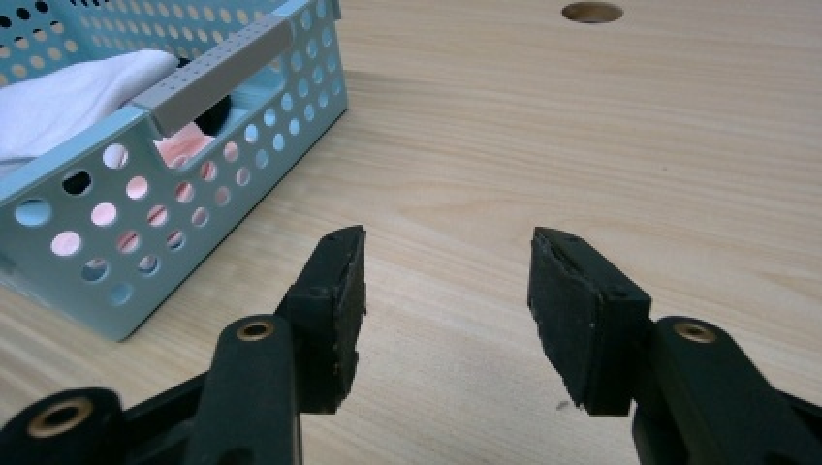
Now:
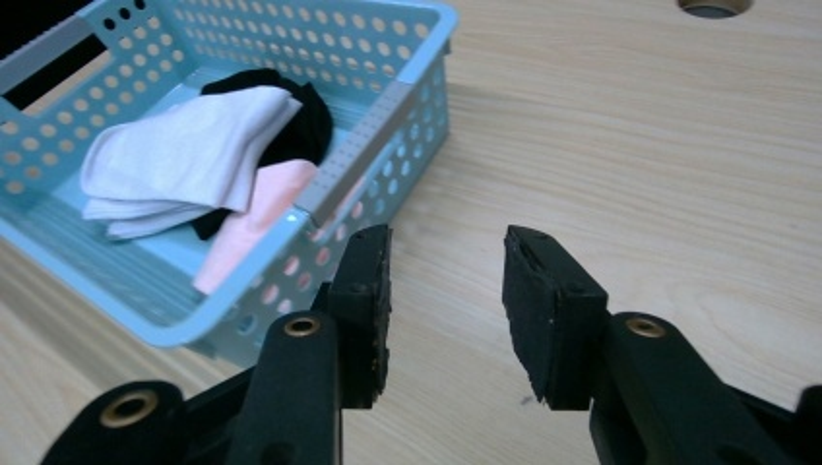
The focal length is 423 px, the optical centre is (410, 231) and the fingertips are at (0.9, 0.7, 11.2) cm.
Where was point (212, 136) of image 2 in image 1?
[82, 96]
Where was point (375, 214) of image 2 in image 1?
[256, 165]
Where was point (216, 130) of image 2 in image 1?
[88, 90]
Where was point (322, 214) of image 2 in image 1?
[167, 115]
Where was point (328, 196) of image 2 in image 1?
[175, 97]
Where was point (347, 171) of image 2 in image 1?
[202, 78]
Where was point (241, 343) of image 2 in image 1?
[62, 271]
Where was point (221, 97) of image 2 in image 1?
[100, 62]
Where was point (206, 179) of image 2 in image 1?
[67, 133]
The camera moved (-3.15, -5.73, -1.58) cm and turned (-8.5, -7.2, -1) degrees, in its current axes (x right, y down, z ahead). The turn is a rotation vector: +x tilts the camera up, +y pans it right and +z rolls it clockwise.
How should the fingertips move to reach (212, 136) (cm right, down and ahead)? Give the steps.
Match in image 1: (82, 96)
Lens distortion: small
With the camera's turn undone = (82, 96) rotated by (8.5, 7.2, 1) degrees = (147, 33)
Disparity in y = 33 - 136 = -103 px
Pixels from centre = 33 - 231 = -198 px
Depth = (focal length * move down - pixels from centre * move ahead) / disparity = (423 * (-5.73) - (-198) * (-1.58)) / (-103) = (-2423.79 - 312.84) / (-103) = -2736.63 / (-103) = 26.6 cm
Right of the camera = (x - centre x) * depth / focal length = (212 - 410) * 26.6 / 423 = -12.5 cm
Down from the camera = (y - centre y) * depth / focal length = (136 - 231) * 26.6 / 423 = -6.0 cm
From the fingertips = (right, down, depth) - fingertips = (-12.5, -6.0, 26.6) - (0.9, 0.7, 11.2) = (-13.4, -6.7, 15.4) cm
Is that point where the fingertips would close? no
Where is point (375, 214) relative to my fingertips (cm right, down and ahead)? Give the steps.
Match in image 1: (256, 165)
Lens distortion: small
With the camera's turn undone = (256, 165) rotated by (8.5, 7.2, 1) degrees = (311, 100)
Disparity in y = 100 - 214 = -114 px
Pixels from centre = 100 - 231 = -131 px
Depth = (focal length * move down - pixels from centre * move ahead) / disparity = (423 * (-5.73) - (-131) * (-1.58)) / (-114) = (-2423.79 - 206.98) / (-114) = -2630.77 / (-114) = 23.1 cm
Right of the camera = (x - centre x) * depth / focal length = (375 - 410) * 23.1 / 423 = -1.9 cm
Down from the camera = (y - centre y) * depth / focal length = (214 - 231) * 23.1 / 423 = -0.9 cm
From the fingertips = (right, down, depth) - fingertips = (-1.9, -0.9, 23.1) - (0.9, 0.7, 11.2) = (-2.8, -1.6, 11.9) cm
Is that point where the fingertips would close? no
